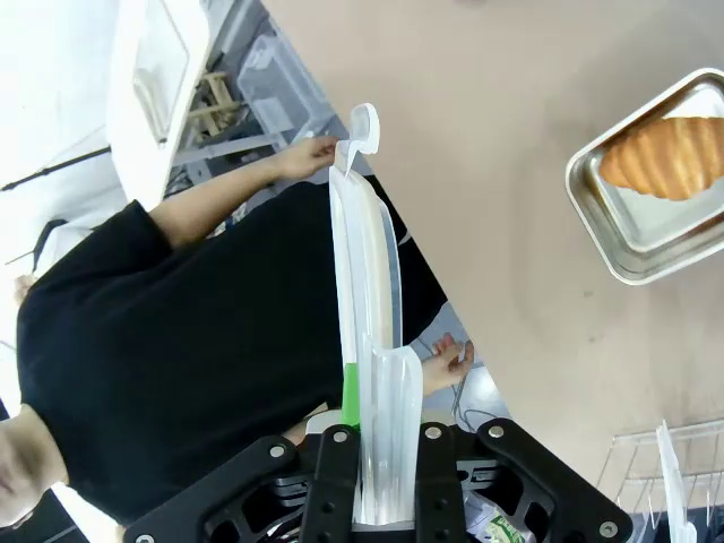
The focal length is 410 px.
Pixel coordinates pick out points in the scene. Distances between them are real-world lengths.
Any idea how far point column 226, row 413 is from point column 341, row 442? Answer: About 44.8 cm.
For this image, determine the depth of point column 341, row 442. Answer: About 9.9 cm.
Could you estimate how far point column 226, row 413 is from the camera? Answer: About 49.0 cm.
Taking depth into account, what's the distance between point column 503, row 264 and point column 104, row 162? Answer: About 290.3 cm.
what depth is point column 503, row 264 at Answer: About 45.8 cm.
